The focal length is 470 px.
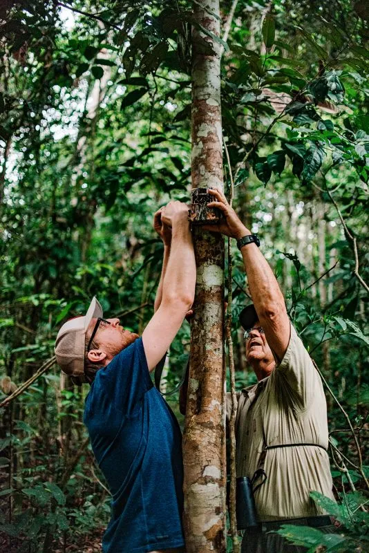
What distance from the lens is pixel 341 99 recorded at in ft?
8.77

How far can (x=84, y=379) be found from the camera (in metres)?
2.26

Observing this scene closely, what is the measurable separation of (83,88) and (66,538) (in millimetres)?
5031

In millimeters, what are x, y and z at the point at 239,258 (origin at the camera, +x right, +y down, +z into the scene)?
(545, -182, 4621)

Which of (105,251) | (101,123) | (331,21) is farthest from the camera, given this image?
(105,251)

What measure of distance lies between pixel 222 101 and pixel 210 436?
2.05 metres

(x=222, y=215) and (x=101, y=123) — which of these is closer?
(x=222, y=215)

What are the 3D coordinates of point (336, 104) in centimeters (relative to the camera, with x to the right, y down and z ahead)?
(92, -104, 282)

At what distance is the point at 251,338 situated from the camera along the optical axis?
2680 millimetres

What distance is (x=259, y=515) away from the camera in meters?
2.07

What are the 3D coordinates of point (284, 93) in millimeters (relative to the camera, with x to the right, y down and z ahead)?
(715, -1310, 3338)

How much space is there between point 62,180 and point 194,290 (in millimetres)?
5393

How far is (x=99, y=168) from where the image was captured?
6.54m

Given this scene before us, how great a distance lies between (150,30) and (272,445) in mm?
2148

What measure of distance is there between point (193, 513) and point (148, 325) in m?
0.77

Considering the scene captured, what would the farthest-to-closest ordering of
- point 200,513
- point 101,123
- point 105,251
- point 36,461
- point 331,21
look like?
point 105,251 → point 101,123 → point 36,461 → point 331,21 → point 200,513

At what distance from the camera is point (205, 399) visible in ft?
6.45

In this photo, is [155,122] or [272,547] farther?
[155,122]

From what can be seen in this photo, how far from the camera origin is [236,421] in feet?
8.12

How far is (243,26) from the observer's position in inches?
201

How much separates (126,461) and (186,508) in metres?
0.32

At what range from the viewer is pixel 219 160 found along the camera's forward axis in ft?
7.32
